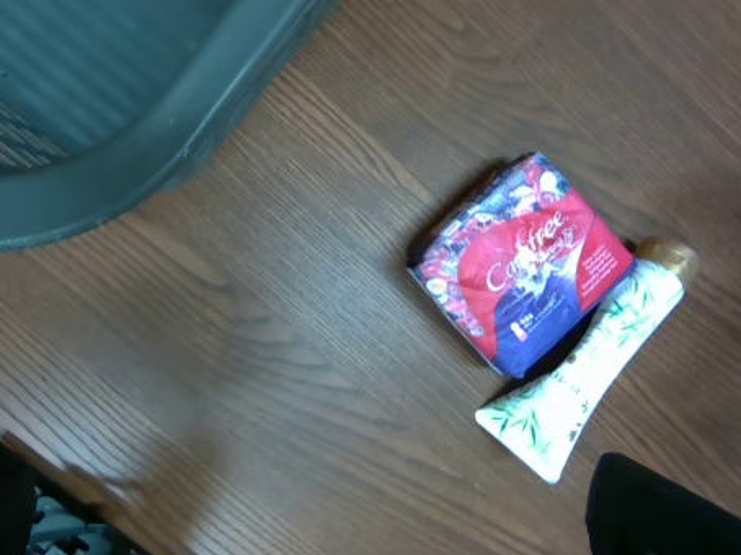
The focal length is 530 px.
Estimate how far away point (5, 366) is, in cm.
39.6
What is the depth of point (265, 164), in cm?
41.2
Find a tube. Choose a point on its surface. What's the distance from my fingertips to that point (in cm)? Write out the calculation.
Where the fingertips would meet: pixel (298, 482), depth ≈ 9.5 cm
Tube: pixel (537, 417), depth ≈ 40.2 cm
Ahead = object depth − fingertip depth = 40.2 − 9.5 = 30.7 cm
Right of the fingertips ≈ 17.9 cm
Down from the fingertips ≈ 5.9 cm
Total distance = √(ahead² + right² + down²) = √(30.7² + 17.9² + 5.9²) = 36.0 cm
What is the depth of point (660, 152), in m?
0.45
